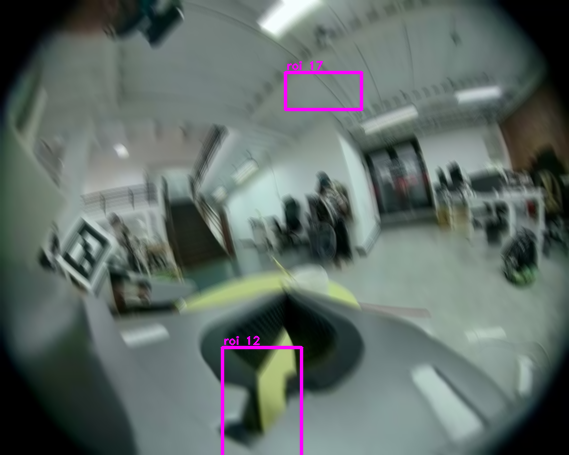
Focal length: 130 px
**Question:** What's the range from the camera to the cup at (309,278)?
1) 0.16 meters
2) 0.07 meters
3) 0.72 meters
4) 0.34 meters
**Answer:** 4)

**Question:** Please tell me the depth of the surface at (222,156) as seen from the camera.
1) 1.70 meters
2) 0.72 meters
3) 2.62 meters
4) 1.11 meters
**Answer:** 3)

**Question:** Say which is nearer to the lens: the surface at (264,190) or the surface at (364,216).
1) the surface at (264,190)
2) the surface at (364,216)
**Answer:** 2)

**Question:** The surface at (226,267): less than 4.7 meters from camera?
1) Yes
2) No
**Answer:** 1)

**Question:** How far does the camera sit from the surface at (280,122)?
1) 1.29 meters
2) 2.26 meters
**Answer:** 2)

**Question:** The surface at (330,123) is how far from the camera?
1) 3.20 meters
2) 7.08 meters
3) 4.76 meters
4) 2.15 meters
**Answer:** 4)

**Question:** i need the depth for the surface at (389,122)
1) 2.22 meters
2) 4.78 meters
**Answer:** 1)

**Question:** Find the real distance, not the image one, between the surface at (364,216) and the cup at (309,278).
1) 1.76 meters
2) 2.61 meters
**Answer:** 2)

